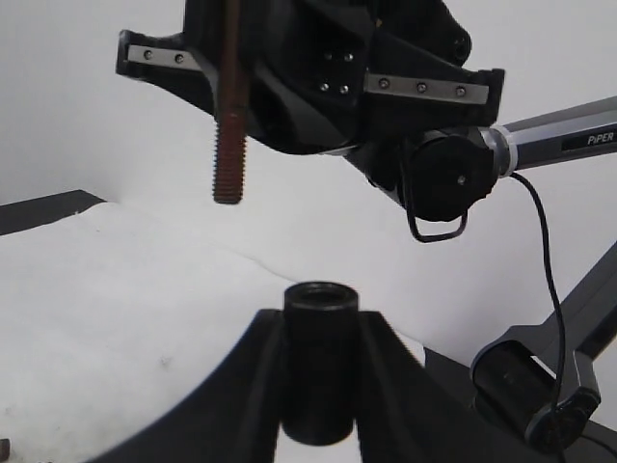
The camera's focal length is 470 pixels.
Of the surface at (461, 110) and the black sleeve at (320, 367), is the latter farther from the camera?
No
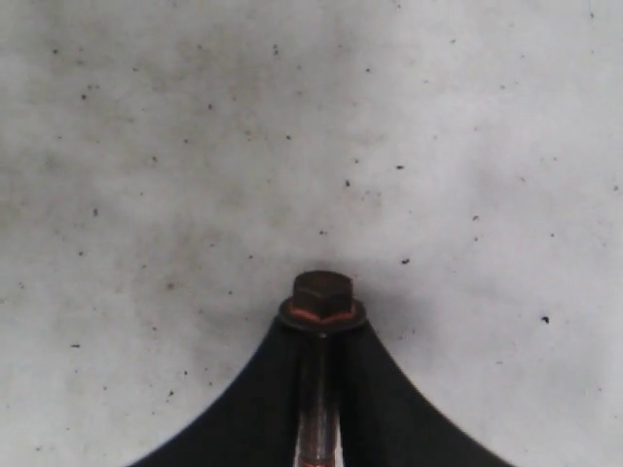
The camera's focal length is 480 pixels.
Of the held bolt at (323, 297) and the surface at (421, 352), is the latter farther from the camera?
Yes
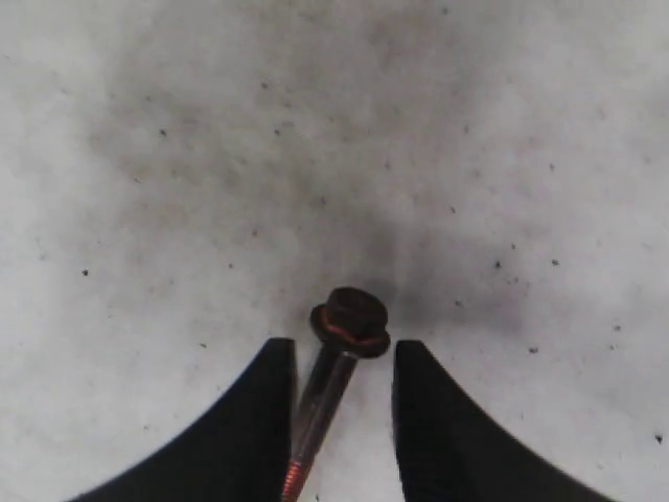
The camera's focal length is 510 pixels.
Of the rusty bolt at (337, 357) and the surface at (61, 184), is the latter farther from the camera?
Yes
